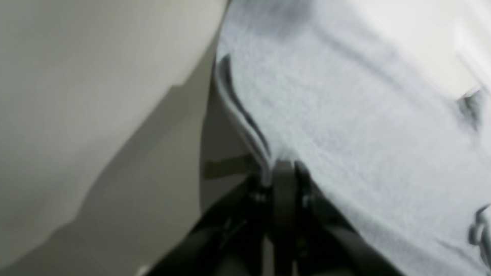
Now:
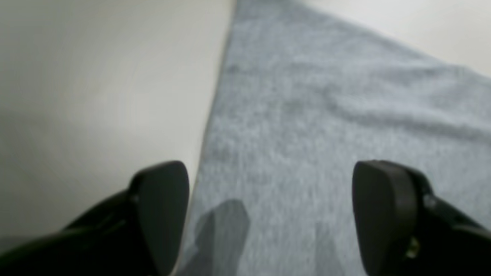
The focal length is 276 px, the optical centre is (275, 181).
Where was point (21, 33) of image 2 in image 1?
out of view
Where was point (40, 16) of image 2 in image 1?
out of view
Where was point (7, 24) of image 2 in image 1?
out of view
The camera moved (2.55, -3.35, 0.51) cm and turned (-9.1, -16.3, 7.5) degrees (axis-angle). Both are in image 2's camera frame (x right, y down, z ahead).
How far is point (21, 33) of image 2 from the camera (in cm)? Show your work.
Same point in image 1: out of view, so can't triangulate
Depth ~ 17.5 cm
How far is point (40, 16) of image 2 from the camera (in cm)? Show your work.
Same point in image 1: out of view, so can't triangulate
Depth ~ 17.8 cm
